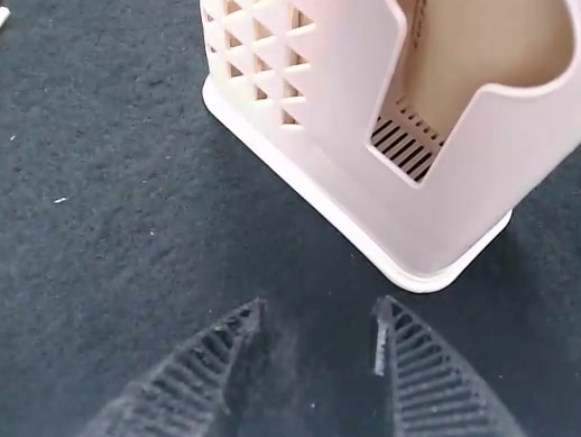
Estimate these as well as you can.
**farther from camera: the spot at pixel <43, 24> than the spot at pixel <261, 74>?
A. No
B. Yes**
B

**I want to know how far the spot at pixel <518, 147> is from the camera.
A. 0.443 metres
B. 0.064 metres
C. 0.122 metres
D. 0.232 metres**
C

**Give me the range from the camera to the spot at pixel <95, 305>.
A. 0.188 metres
B. 0.897 metres
C. 0.533 metres
D. 0.316 metres**
A

**farther from camera: the spot at pixel <303, 57> than the spot at pixel <123, 153>?
A. No
B. Yes**
A

**What distance is there between the spot at pixel <43, 24> and the spot at pixel <65, 2> in metres?**
0.015 metres

